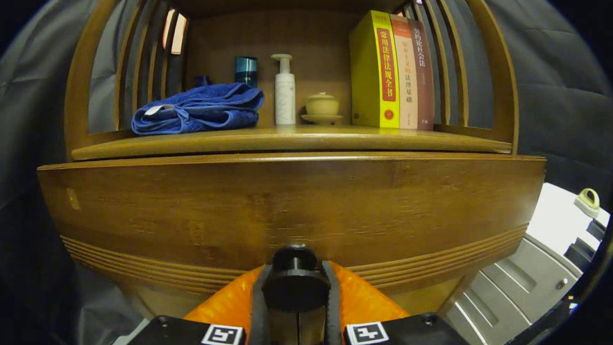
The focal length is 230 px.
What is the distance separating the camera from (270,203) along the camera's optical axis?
13.1 cm

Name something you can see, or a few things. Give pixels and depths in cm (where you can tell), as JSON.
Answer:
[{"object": "dark round knob", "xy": [296, 281], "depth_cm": 10.1}, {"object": "folded blue towel", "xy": [198, 110], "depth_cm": 28.6}, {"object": "counter", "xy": [292, 139]}, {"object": "white pump bottle", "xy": [284, 91], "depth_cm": 51.1}, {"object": "dark teal jar", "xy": [246, 71], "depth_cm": 50.2}, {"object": "small lidded cup", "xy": [322, 106], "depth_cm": 49.8}]

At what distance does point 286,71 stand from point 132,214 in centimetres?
50.3

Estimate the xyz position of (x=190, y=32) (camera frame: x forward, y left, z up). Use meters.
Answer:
(0.482, 0.335, 0.477)

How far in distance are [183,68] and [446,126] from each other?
0.656 metres

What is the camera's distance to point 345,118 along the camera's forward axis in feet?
1.953

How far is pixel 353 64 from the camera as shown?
0.535 m

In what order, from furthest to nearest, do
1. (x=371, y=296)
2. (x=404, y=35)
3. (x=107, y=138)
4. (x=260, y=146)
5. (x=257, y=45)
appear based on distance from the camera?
(x=257, y=45), (x=404, y=35), (x=107, y=138), (x=260, y=146), (x=371, y=296)

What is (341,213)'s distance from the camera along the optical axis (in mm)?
137

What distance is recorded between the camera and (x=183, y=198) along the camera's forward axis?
126mm

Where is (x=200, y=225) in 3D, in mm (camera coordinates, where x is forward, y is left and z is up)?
(132, 69, -40)

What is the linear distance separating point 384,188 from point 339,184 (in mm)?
29

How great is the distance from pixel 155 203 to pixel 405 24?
0.567 meters

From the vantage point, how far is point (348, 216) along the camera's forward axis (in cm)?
13.8

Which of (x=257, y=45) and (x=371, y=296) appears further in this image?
(x=257, y=45)

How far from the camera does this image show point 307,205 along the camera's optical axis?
0.133 m

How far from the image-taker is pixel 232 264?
0.143m

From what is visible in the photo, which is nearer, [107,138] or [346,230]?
[346,230]
